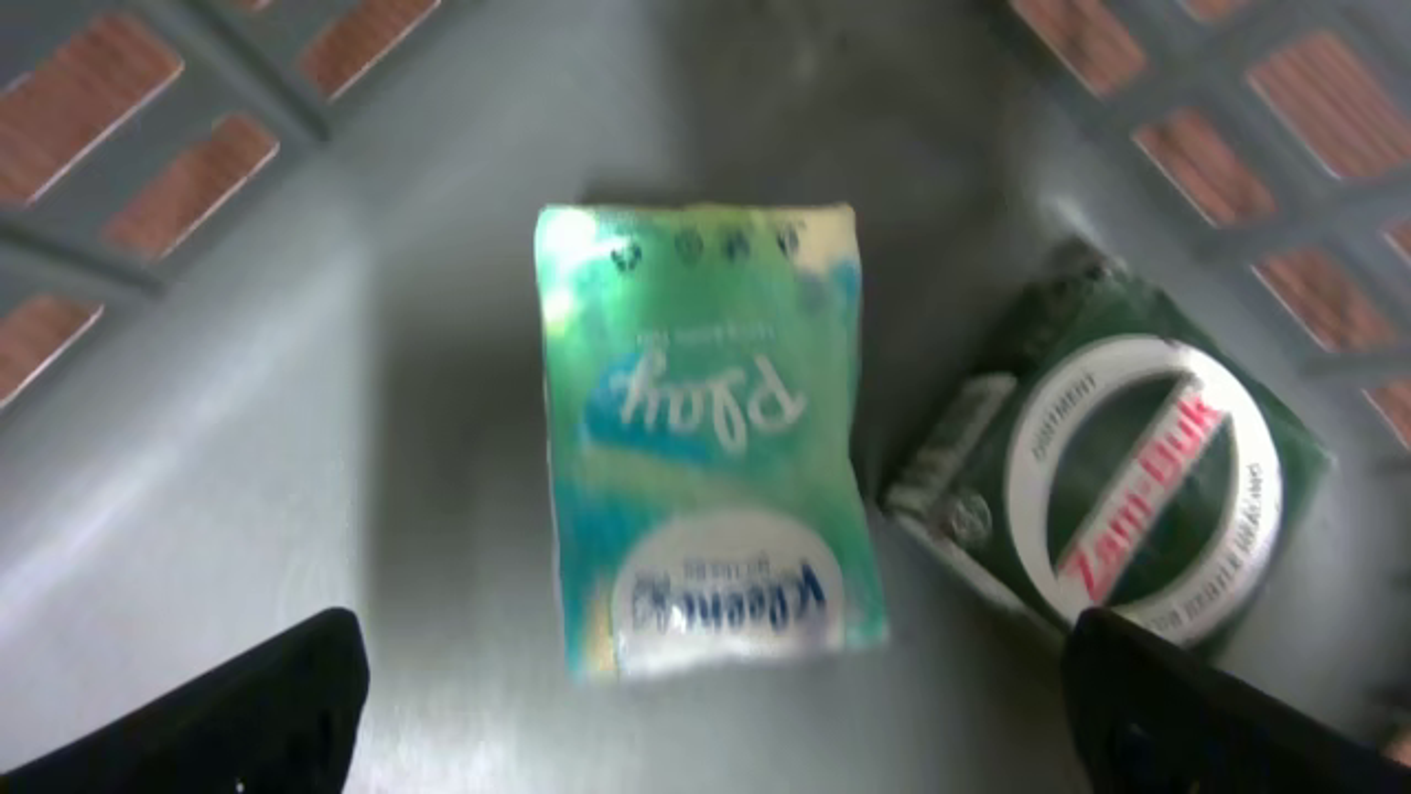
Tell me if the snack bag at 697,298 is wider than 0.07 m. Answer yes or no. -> No.
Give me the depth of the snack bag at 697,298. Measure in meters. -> Its depth is about 0.113 m.
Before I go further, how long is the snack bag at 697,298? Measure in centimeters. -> Roughly 7.1 cm.
